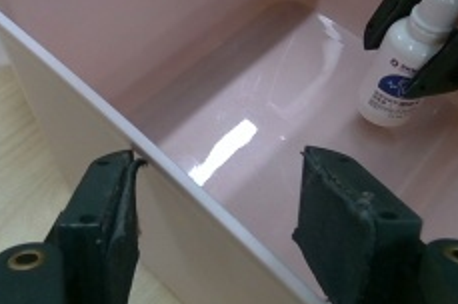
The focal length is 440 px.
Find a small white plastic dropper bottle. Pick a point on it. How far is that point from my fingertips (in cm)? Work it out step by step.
Where the fingertips would meet: pixel (223, 181), depth ≈ 11.4 cm
Small white plastic dropper bottle: pixel (409, 49), depth ≈ 20.1 cm
Forward = object depth − fingertip depth = 20.1 − 11.4 = 8.7 cm
Right of the fingertips ≈ 9.4 cm
Down from the fingertips ≈ -5.6 cm
Straight-line distance = √(forward² + right² + down²) = √(8.7² + 9.4² + (-5.6)²) = 14.0 cm
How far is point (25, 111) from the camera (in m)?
0.252
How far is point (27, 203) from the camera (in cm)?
22.3
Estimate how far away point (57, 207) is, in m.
0.223
